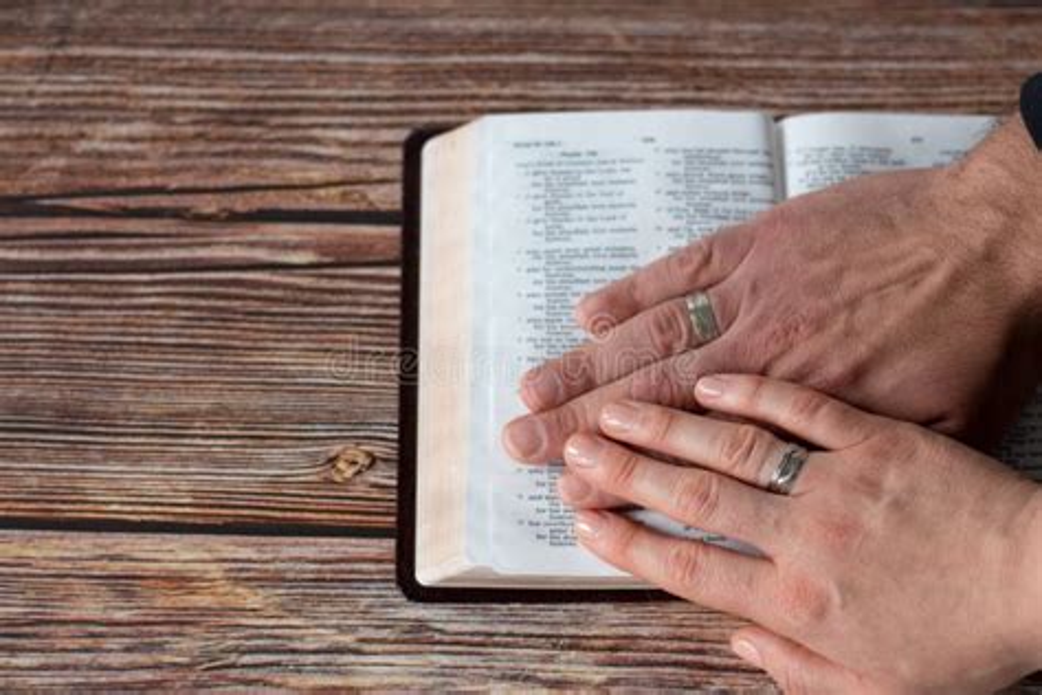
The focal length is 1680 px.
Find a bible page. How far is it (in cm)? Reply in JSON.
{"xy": [574, 251], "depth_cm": 62.6}
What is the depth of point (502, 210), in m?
0.633
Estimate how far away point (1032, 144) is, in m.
0.600
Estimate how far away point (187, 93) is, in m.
0.672
